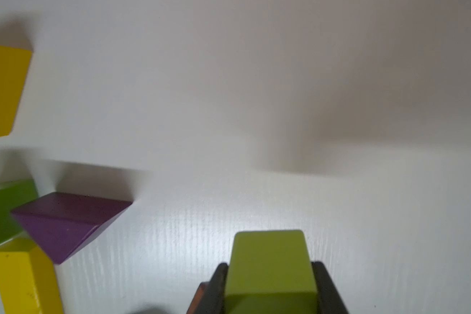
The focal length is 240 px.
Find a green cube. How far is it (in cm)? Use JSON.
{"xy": [270, 291], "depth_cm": 7.3}
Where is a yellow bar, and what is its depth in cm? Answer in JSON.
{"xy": [23, 268], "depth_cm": 16.5}
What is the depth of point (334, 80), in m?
0.145
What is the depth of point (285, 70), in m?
0.145
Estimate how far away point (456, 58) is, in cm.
14.0
